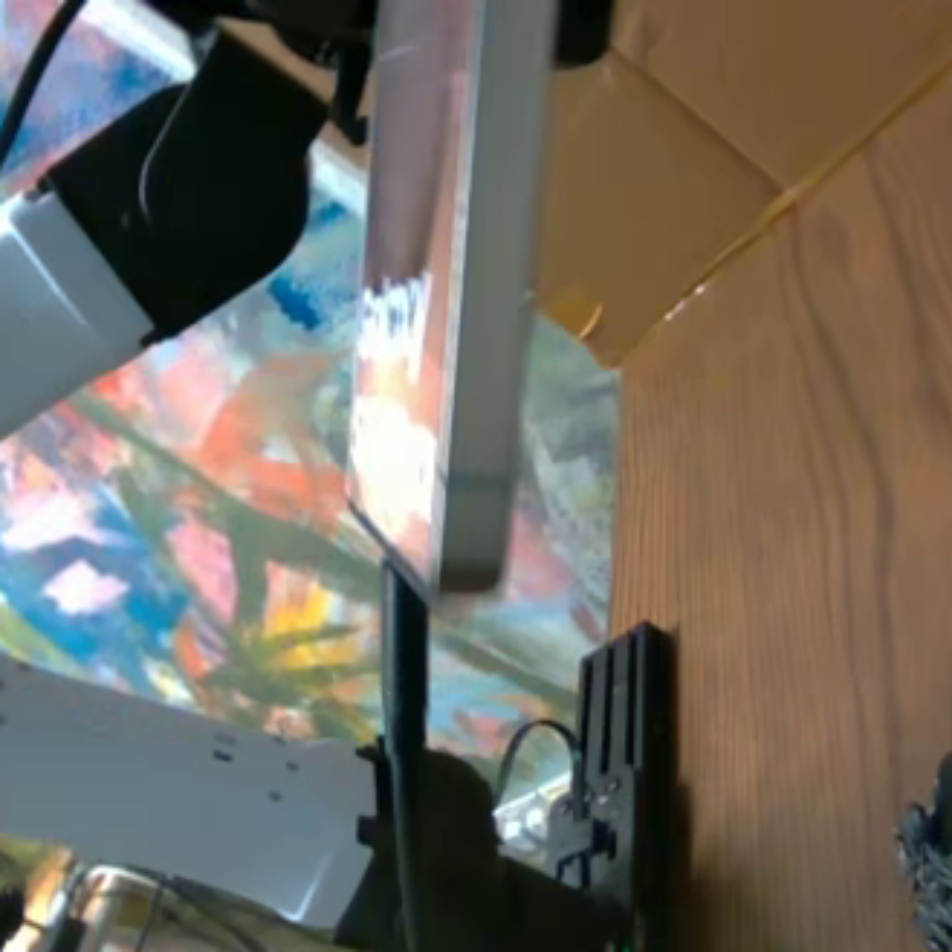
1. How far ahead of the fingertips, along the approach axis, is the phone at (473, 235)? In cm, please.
2.7 centimetres.
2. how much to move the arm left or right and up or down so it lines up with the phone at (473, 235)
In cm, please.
Right 0.6 centimetres, then up 5.7 centimetres.
